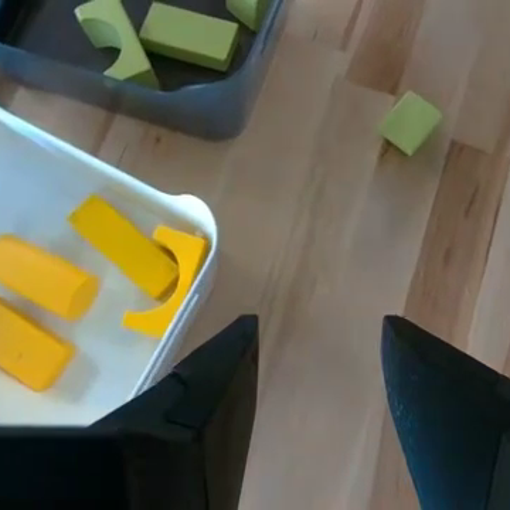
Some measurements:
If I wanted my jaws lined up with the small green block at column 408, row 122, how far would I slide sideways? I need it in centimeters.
Right: 7.0 centimeters.

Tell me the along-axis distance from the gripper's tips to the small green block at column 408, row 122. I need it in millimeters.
Approx. 216 millimeters.

